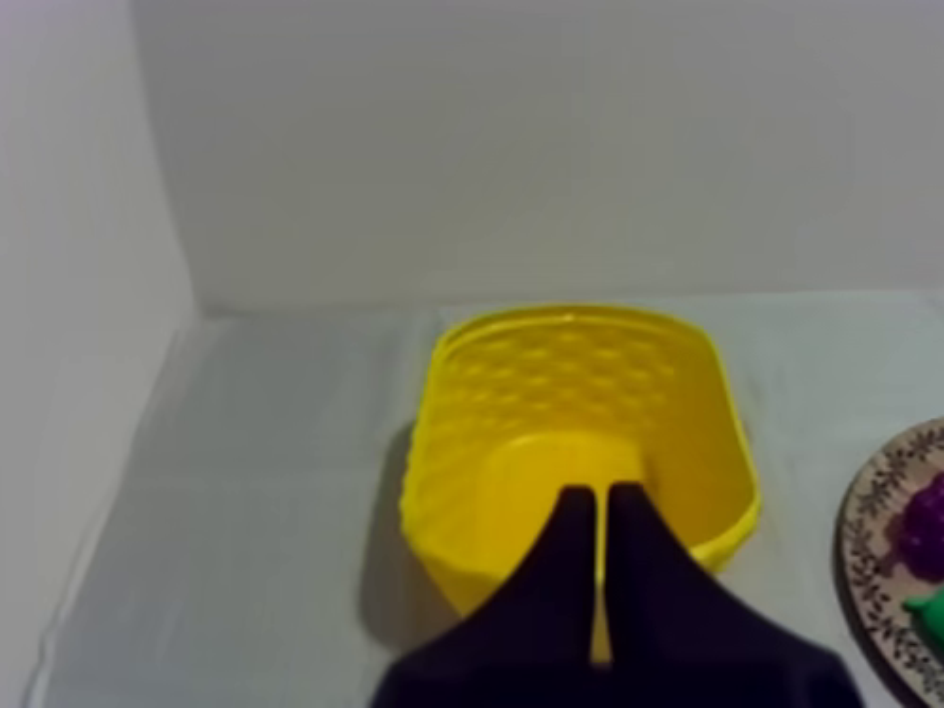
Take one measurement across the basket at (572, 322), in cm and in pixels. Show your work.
Actual span ≈ 19.9 cm
Opposite edges: (403, 476), (739, 419)
Span in the image = √((739 − 403)² + (476 − 419)²) = 341 px
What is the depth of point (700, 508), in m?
0.460
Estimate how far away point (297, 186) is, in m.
0.641
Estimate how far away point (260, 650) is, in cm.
41.2
